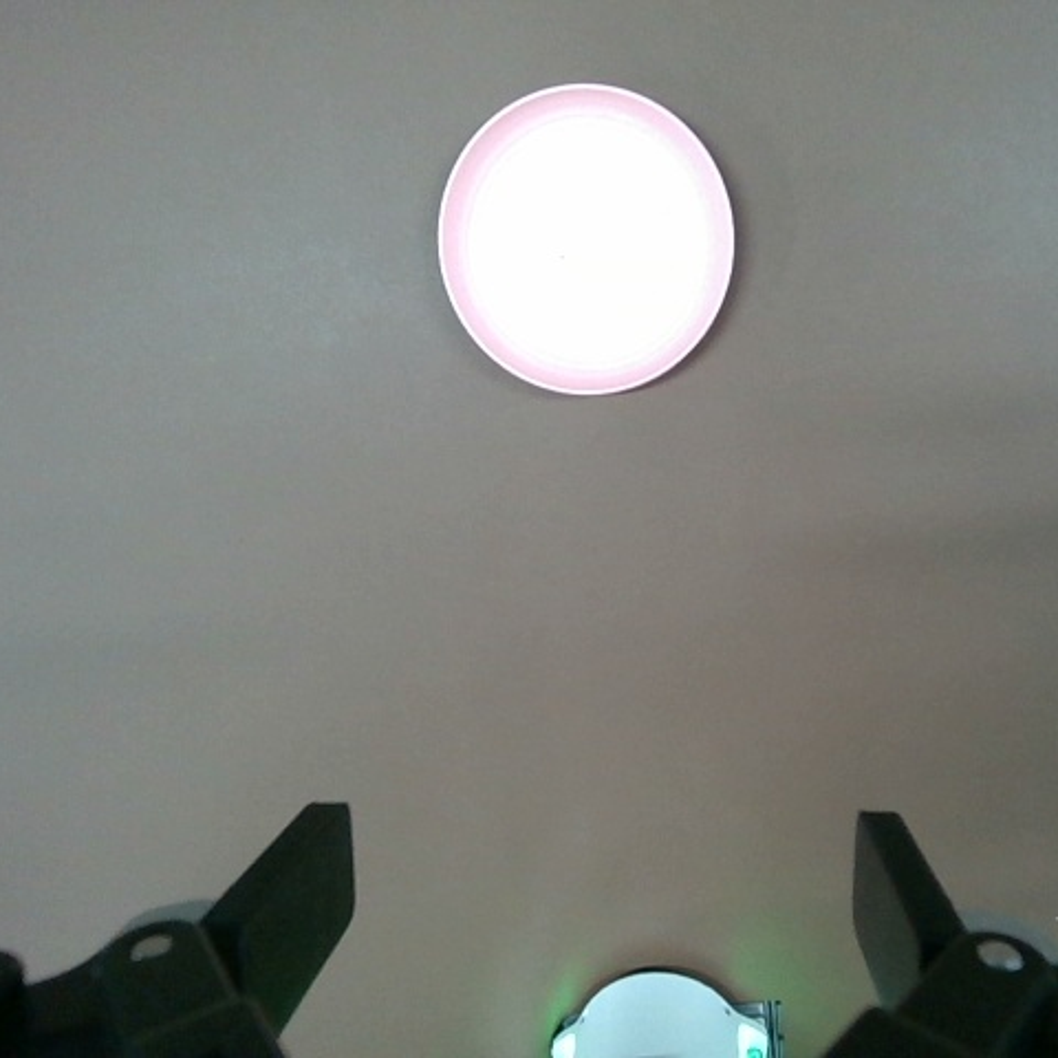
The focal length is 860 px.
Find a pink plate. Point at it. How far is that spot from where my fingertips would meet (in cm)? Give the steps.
Where the fingertips would meet: pixel (605, 861), depth ≈ 16.4 cm
Pink plate: pixel (587, 236), depth ≈ 58.6 cm
Forward = object depth - fingertip depth = 58.6 - 16.4 = 42.2 cm
Right of the fingertips ≈ -3.9 cm
Down from the fingertips ≈ -27.0 cm
Distance = sqrt(forward^2 + right^2 + down^2) = sqrt(42.2^2 + (-3.9)^2 + (-27.0)^2) = 50.2 cm
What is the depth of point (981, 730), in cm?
67.4
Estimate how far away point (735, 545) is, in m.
0.643
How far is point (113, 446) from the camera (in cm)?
63.9
